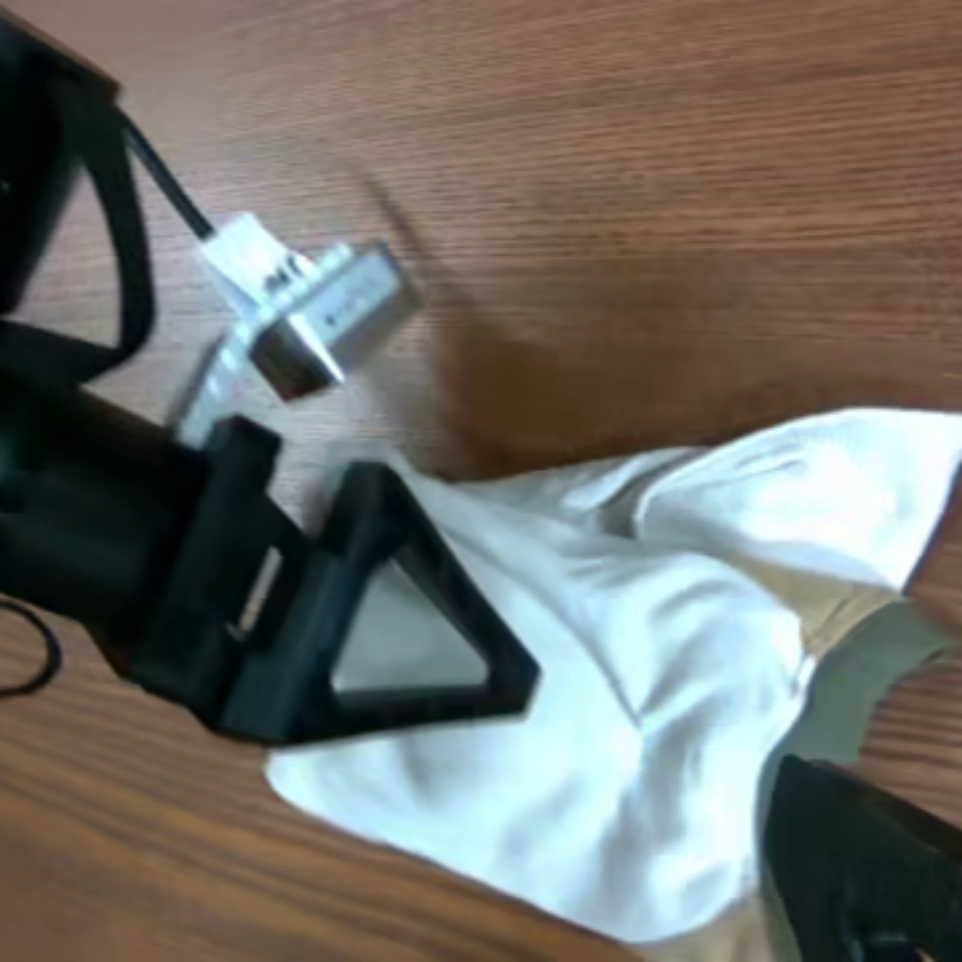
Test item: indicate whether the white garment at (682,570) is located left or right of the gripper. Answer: right
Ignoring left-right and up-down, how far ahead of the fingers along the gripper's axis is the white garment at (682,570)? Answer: approx. 14.6cm
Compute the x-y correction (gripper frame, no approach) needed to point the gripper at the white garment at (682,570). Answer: 8.7cm to the right, 5.7cm down
